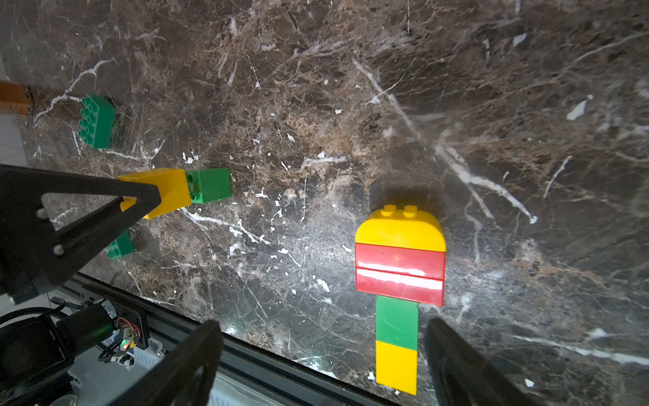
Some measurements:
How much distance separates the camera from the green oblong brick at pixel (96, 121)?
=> 31.7 centimeters
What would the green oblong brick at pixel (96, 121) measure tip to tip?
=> 7.1 centimeters
